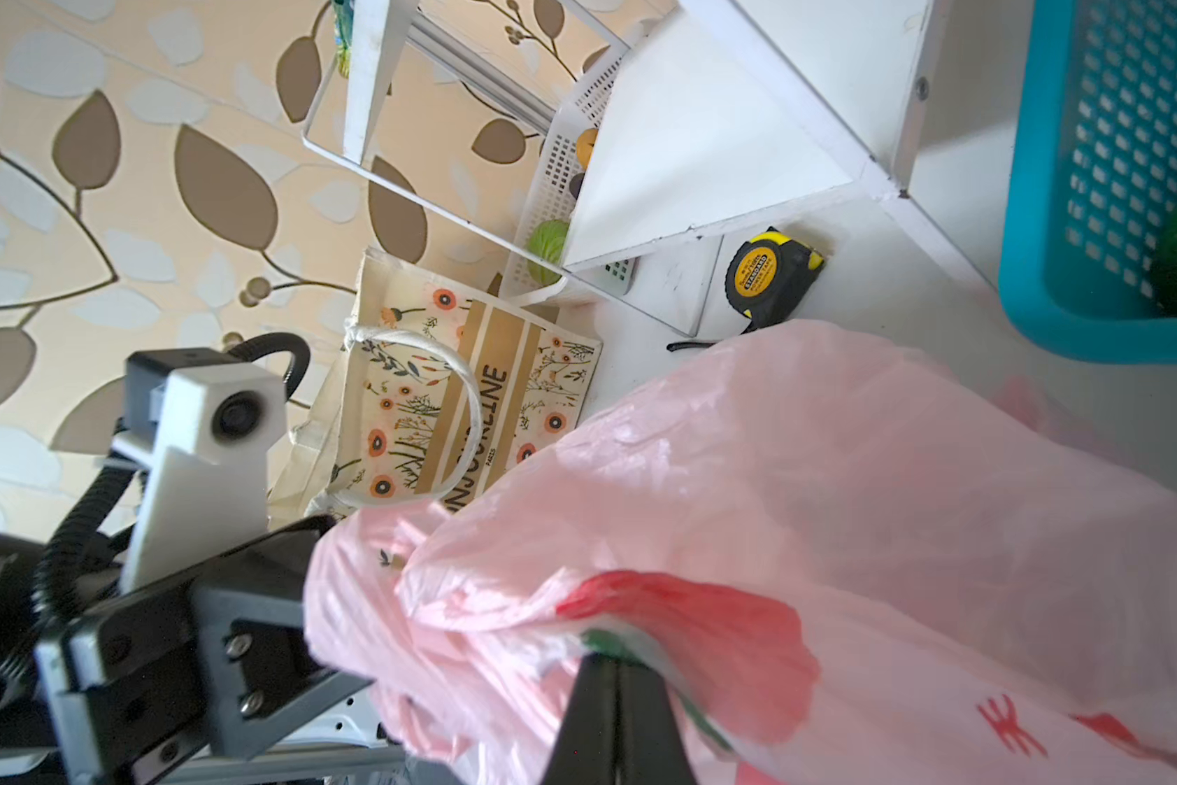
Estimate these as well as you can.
Operator: Measure the width of the tape measure from the image. In cm, please.
Robot: 6.9cm
Operator: Give me the range from the camera to the tape measure. In cm, please.
Robot: 38.1cm
